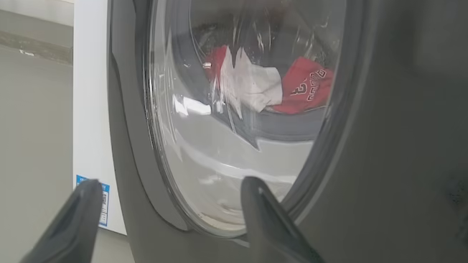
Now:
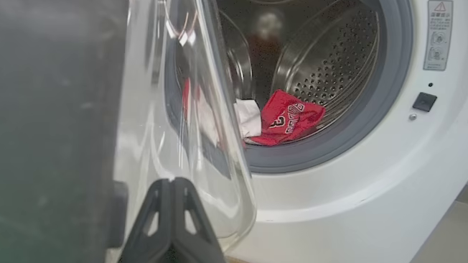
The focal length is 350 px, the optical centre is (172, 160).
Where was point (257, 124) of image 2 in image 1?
[278, 92]
